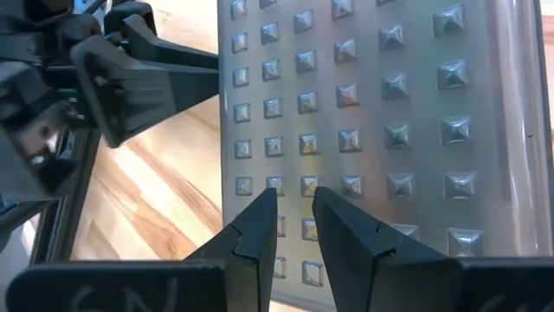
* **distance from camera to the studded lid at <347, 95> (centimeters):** 11
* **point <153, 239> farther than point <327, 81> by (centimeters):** 15
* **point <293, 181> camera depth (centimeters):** 12
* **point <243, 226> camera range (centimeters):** 7
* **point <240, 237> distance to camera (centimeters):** 7
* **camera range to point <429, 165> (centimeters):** 9
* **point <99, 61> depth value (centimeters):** 14
